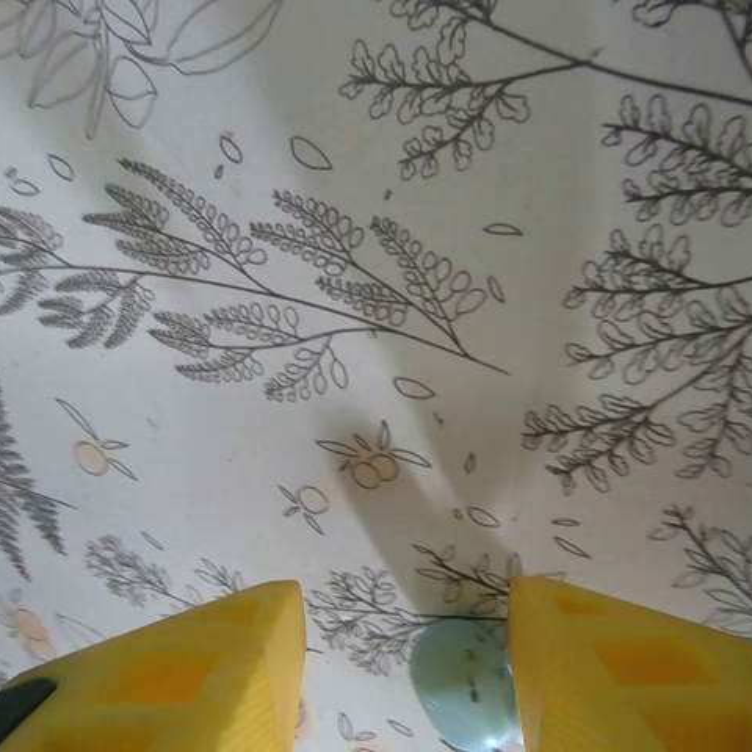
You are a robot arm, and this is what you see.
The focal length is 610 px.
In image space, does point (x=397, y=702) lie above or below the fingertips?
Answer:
below
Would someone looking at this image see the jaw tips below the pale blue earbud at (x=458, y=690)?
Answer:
no
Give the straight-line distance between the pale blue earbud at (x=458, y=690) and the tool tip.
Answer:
2 cm
